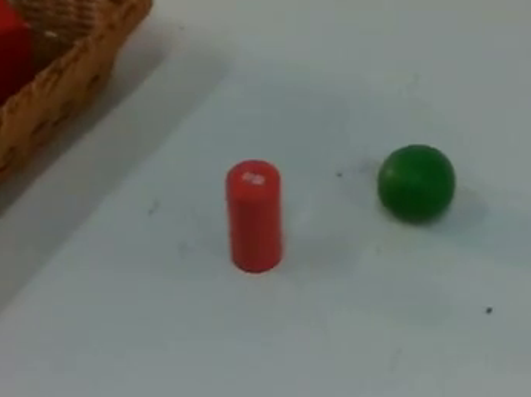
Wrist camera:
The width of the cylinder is 28 millimetres.
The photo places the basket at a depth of 529 millimetres.
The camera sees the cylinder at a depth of 478 millimetres.
